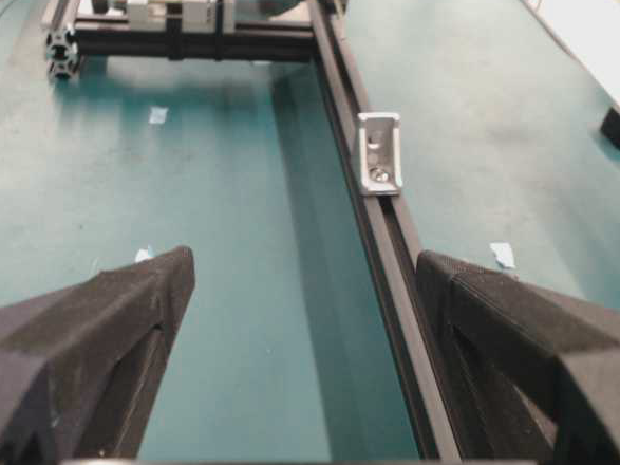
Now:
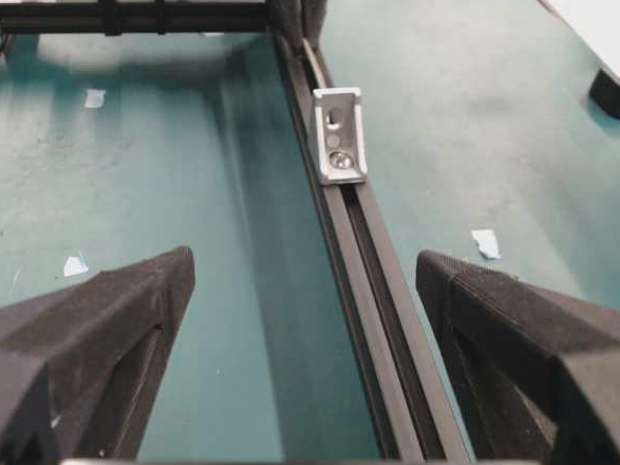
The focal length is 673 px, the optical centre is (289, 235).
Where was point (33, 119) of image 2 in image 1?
[104, 131]
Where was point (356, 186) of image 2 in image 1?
[392, 198]
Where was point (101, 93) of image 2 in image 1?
[164, 111]
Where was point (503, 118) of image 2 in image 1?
[521, 147]
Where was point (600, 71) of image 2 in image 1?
[611, 109]
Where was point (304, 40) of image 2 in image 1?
[347, 70]
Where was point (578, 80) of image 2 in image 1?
[590, 116]
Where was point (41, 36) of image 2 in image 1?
[110, 58]
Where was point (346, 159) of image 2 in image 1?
[384, 174]
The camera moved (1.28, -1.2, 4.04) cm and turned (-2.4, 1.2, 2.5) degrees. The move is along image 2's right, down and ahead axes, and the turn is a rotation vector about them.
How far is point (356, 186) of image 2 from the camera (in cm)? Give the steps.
Match in image 1: (392, 198)
Lens distortion: small
Corrected for the turn = (392, 198) rotated by (2.4, -1.2, -2.5) degrees = (376, 166)
Disparity in x = 376 - 356 = 20 px
Pixels from centre = 376 - 289 = 87 px
Depth = (focal length × move right - pixels from centre × move ahead) / disparity = (673 × 1.28 - 87 × 4.04) / 20 = (861.44 - 351.48) / 20 = 509.96 / 20 = 25.5 cm
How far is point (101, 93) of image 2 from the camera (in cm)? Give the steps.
Match in image 1: (164, 111)
Lens distortion: small
Corrected for the turn = (164, 111) rotated by (2.4, -1.2, -2.5) degrees = (142, 87)
Disparity in x = 142 - 101 = 41 px
Pixels from centre = 142 - 289 = -147 px
Depth = (focal length × move right - pixels from centre × move ahead) / disparity = (673 × 1.28 - (-147) × 4.04) / 41 = (861.44 - (-593.88)) / 41 = 1455.32 / 41 = 35.5 cm
